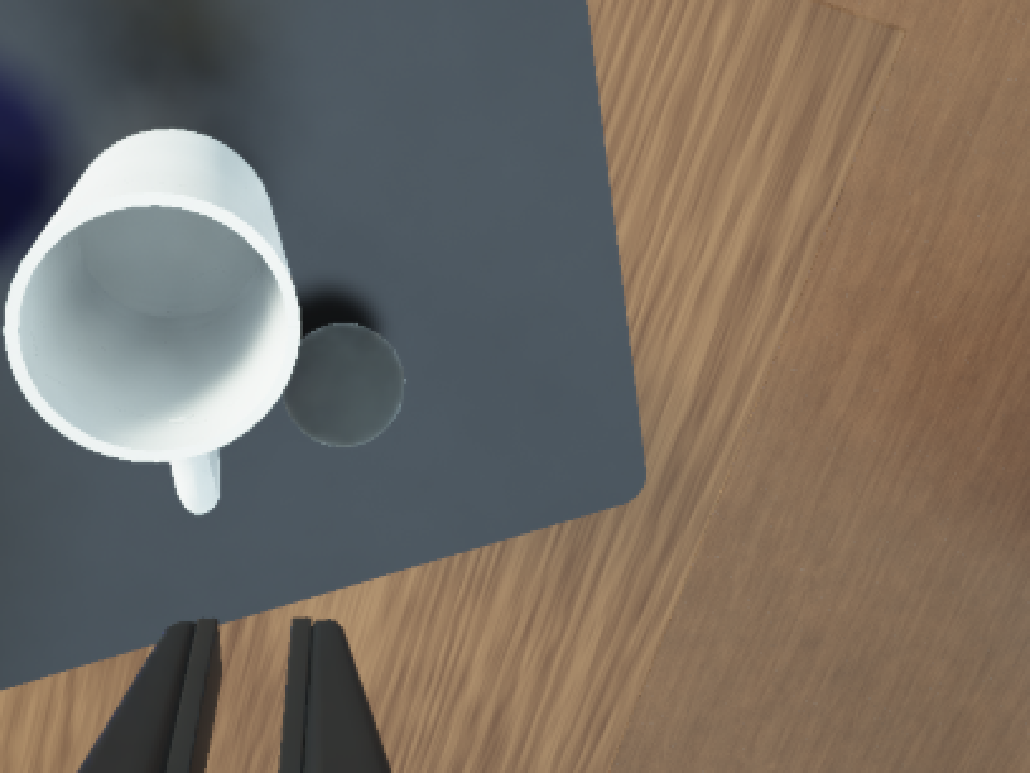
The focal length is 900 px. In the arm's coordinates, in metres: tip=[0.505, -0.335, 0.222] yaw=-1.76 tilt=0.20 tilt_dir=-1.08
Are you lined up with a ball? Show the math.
Ball: at (344, 385)
Spot straight below the gripper: (224, 186)
Offset right in the image ≈ 0.036 m
Offset up in the image ≈ -0.058 m
Image right, in the arm's axes = (cos(yaw), sin(yaw)) = (cos(-1.76), sin(-1.76)) = (-0.188, -0.982)
Image up, in the arm's axes = (-sin(yaw), cos(yaw)) = (0.982, -0.188)
Move = offset right × image right + offset up × image up = 0.036 × (-0.188, -0.982) + (-0.058) × (0.982, -0.188) = (-0.064, -0.024) m
Goal = tip + move = (0.505, -0.335) + (-0.064, -0.024) = (0.441, -0.359) m
Length of the move = √((-0.064)² + (-0.024)²) = 0.068 m
Lined up (within 0.02 m)? 0.068 ≥ 0.02, so no
